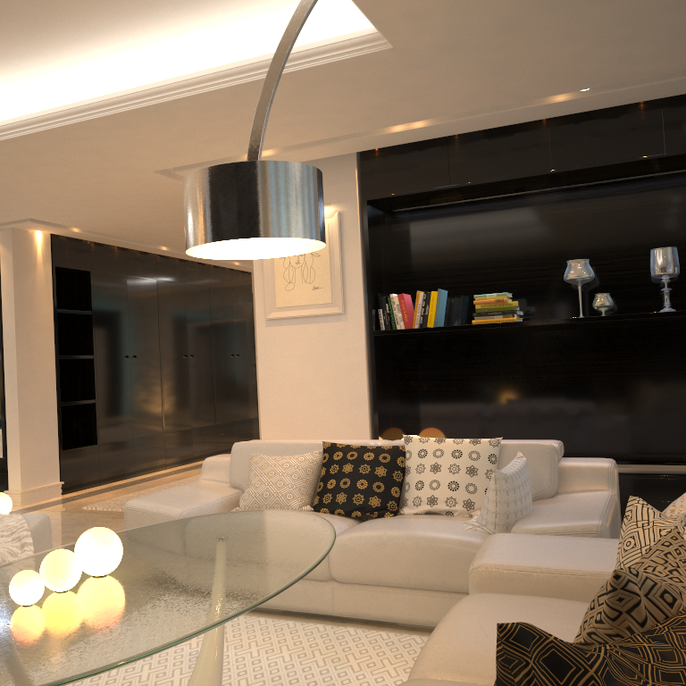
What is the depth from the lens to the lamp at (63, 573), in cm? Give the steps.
Opposite edges: (60, 548), (60, 592)
Physical span across the line of sight ≈ 12.3 cm
Apparent span = 592 − 548 = 44 px
Focal length ≈ 790 px
Distance from the camera = focal length × physical span / apparent span = 790 × 12.3 / 44 = 220.8 cm
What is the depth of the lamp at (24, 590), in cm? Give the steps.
Opposite edges: (26, 569), (26, 606)
Physical span across the line of sight ≈ 9.7 cm
Apparent span = 606 − 569 = 37 px
Distance from the camera = focal length × physical span / apparent span = 790 × 9.7 / 37 = 207.1 cm
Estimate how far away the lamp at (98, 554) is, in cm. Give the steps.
Opposite edges: (98, 526), (98, 576)
Physical span across the line of sight ≈ 14.9 cm
Apparent span = 576 − 526 = 50 px
Distance from the camera = focal length × physical span / apparent span = 790 × 14.9 / 50 = 235.4 cm
